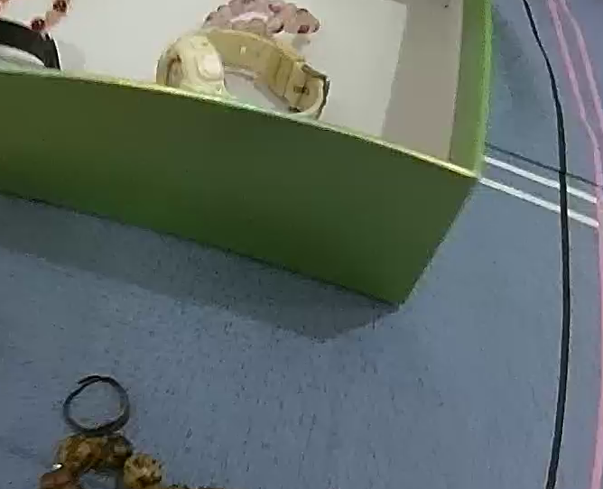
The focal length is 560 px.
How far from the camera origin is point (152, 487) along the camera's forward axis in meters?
0.138

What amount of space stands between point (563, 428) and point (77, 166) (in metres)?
0.192

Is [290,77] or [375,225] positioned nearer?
[375,225]

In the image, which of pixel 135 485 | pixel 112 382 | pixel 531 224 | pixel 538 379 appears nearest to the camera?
pixel 135 485

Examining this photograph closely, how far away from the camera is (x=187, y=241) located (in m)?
0.198

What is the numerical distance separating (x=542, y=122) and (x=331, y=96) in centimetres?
10.9

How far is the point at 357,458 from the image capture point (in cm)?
16.4

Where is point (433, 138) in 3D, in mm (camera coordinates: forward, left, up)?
(225, -55, 45)

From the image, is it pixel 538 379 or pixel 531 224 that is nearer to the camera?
pixel 538 379

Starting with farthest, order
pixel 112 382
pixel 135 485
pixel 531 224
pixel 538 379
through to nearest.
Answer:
pixel 531 224 > pixel 538 379 > pixel 112 382 > pixel 135 485

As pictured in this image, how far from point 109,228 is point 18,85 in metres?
0.070

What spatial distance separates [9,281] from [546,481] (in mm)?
205

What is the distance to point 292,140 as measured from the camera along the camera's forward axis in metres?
0.140

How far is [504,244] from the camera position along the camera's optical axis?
21.6cm

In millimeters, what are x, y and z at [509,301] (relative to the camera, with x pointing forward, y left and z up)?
(202, -80, -18)

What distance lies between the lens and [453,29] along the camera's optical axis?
246mm

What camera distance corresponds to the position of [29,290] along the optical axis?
0.181 meters

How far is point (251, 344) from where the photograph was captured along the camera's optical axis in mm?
180

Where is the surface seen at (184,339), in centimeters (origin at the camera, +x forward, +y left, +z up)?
(17.8, 3.8, -3.1)

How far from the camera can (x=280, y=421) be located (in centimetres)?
16.7

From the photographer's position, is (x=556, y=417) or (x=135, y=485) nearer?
(x=135, y=485)

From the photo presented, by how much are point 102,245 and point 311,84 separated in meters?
0.103

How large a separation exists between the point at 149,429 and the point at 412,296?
10.3 cm
